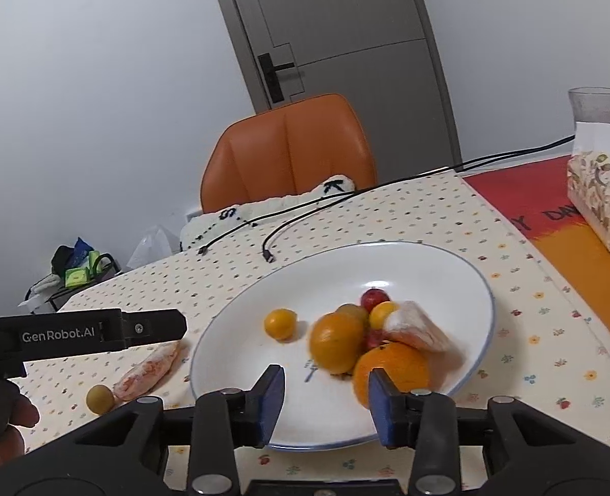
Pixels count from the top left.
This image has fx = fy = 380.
Between point (342, 1) and point (303, 372), the one lying at greater depth is point (342, 1).
Point (87, 8) is at a depth of one hundred forty-one centimetres.
When point (461, 51) and point (140, 277) are compared by distance to the camera, the closer is point (140, 277).
From point (461, 51) to point (140, 277) it is one hundred forty-three centimetres.
Point (437, 369) lies at roughly twenty centimetres from the camera.
From the viewpoint of this photo, point (499, 360) is twenty-one centimetres away.
